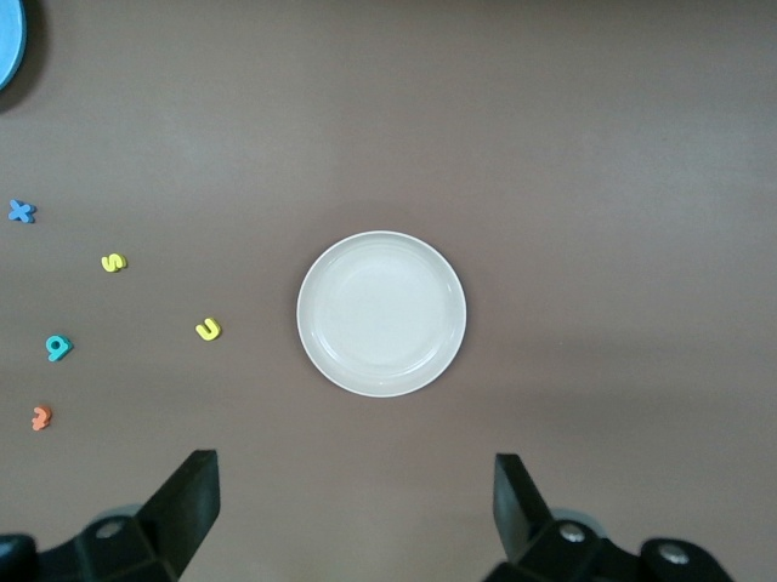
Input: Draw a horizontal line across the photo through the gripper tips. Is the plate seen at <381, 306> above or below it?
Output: The plate seen at <381, 306> appears above the gripper tips in the photo.
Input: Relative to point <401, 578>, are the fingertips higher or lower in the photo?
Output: The fingertips are higher in the photo.
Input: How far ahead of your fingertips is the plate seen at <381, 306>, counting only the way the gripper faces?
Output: Roughly 40.9 cm ahead of the tips.
